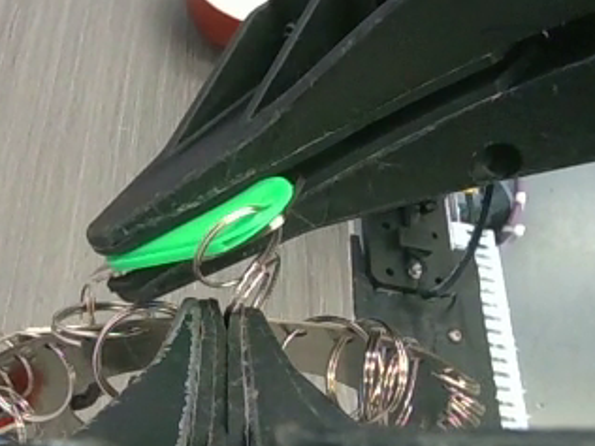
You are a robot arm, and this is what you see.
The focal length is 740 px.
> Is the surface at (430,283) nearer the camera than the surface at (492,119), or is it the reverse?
the surface at (492,119)
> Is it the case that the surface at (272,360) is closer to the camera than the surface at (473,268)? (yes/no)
yes
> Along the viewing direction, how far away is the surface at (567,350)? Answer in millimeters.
~575 mm
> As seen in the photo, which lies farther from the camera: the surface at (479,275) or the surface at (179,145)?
the surface at (479,275)
